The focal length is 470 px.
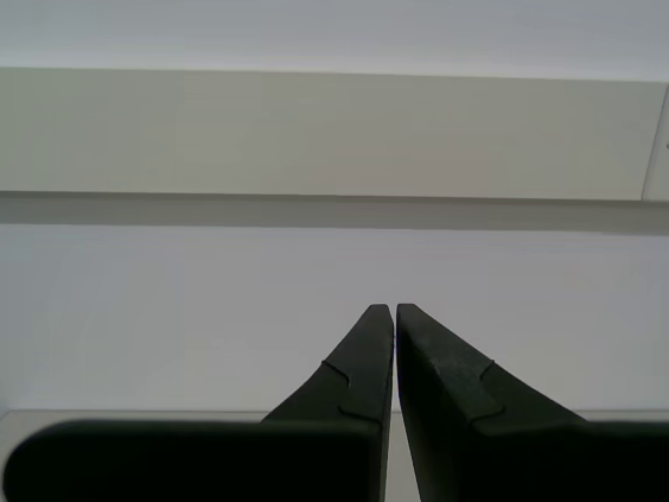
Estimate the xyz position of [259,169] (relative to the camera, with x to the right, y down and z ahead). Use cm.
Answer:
(-7.9, -8.6, 49.4)

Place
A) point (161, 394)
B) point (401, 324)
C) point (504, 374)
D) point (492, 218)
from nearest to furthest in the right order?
point (504, 374) → point (401, 324) → point (492, 218) → point (161, 394)

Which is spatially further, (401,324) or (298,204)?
(298,204)

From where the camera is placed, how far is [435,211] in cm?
56.5

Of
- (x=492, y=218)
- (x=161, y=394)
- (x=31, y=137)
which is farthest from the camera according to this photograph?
(x=161, y=394)

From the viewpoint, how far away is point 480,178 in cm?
50.6

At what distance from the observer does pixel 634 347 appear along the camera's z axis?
25.20 inches

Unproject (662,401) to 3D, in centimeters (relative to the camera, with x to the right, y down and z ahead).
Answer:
(48.4, 22.3, 67.0)

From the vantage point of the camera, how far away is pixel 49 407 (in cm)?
64.2

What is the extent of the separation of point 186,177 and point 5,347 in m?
0.359

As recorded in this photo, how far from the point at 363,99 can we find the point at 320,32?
9.1 centimetres

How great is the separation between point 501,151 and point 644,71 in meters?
0.195

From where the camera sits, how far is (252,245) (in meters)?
0.573

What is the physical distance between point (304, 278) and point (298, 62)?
0.833 feet

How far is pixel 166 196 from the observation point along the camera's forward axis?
54.7 cm

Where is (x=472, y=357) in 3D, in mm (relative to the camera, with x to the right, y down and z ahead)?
(23, 18, 76)

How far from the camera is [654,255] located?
1.951 ft

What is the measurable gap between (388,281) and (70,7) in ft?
1.511

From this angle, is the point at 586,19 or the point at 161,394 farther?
the point at 161,394

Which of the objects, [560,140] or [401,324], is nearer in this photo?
[401,324]

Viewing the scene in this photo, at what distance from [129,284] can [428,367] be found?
58.0cm

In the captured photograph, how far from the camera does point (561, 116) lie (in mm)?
485

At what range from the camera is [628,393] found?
66.5 centimetres
